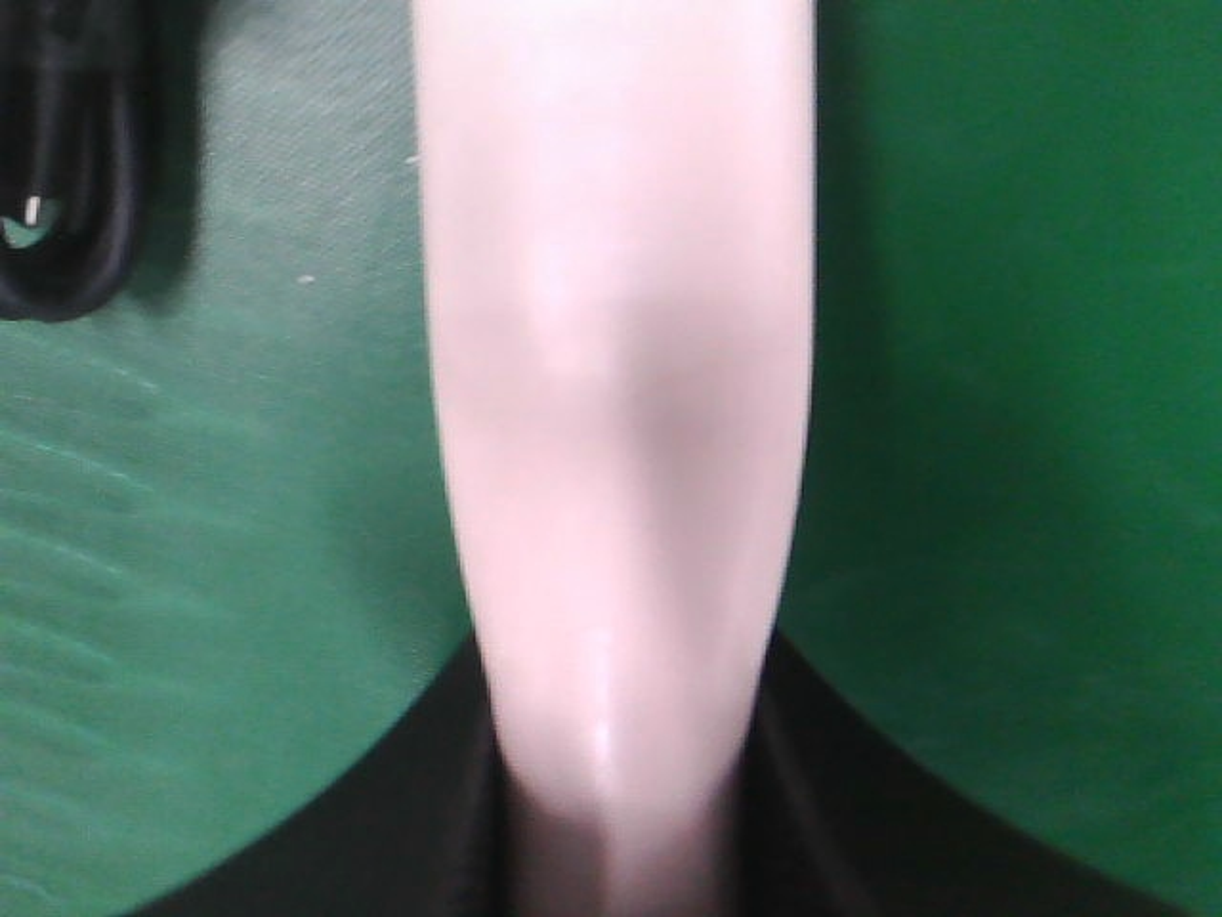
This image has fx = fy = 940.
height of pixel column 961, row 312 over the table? Its height is 2 cm.
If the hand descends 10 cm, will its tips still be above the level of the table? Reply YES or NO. NO
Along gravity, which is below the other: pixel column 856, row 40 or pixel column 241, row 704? It's pixel column 241, row 704.
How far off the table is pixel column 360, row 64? It's 2 cm up.
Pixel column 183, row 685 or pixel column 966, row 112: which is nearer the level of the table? It's pixel column 183, row 685.
